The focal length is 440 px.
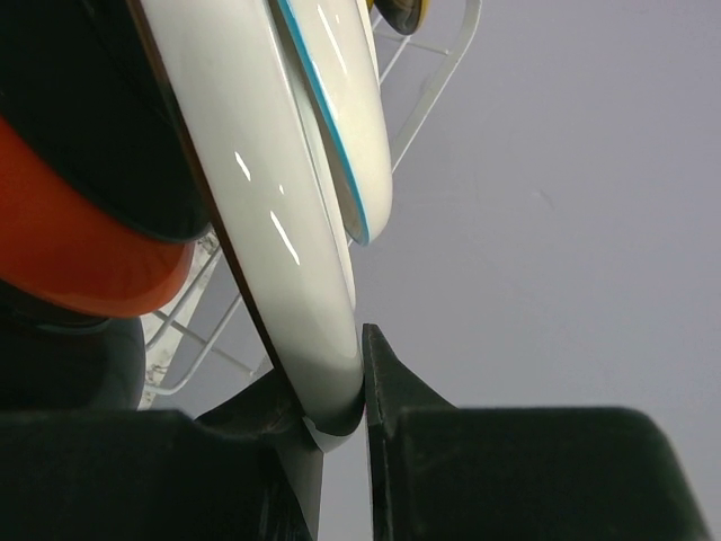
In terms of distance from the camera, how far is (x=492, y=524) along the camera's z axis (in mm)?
29

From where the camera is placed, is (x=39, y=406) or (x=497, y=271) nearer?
(x=39, y=406)

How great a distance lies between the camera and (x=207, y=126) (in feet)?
0.205

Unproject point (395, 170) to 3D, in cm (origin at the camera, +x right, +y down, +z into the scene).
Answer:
(2.6, -8.3, 35.9)

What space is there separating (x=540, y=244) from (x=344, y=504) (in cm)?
23.1

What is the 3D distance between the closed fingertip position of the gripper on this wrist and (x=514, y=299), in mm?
192

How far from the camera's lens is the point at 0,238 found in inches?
3.91

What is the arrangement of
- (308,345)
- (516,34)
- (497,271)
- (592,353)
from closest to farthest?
(308,345)
(592,353)
(497,271)
(516,34)

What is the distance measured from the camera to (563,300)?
0.295 m

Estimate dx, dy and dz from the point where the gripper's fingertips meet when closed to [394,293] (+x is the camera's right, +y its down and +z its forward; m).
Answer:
(0.030, -0.004, 0.187)

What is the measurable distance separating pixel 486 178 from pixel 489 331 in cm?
11.4

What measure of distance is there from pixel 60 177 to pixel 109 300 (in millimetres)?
37

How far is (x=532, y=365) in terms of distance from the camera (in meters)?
0.293

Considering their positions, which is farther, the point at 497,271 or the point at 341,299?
the point at 497,271

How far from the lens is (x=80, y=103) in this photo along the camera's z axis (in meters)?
0.113

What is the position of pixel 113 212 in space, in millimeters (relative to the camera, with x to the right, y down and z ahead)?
(-71, -17, 124)

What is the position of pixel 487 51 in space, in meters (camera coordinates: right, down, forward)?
(0.099, -0.178, 0.352)

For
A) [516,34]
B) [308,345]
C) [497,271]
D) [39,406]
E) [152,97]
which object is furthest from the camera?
[516,34]

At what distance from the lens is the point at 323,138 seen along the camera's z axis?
0.076 metres

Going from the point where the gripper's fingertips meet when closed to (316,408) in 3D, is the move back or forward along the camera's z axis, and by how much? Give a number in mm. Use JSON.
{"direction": "back", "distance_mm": 58}

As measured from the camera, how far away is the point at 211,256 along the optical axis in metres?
0.325

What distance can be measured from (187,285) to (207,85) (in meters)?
0.282

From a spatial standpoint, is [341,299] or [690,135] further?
[690,135]

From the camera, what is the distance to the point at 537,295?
11.87 inches

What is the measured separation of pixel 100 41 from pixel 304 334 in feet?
0.345

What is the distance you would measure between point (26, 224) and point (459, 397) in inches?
10.50

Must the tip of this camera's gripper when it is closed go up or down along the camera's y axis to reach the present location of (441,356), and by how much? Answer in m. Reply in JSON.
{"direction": "down", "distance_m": 0.040}
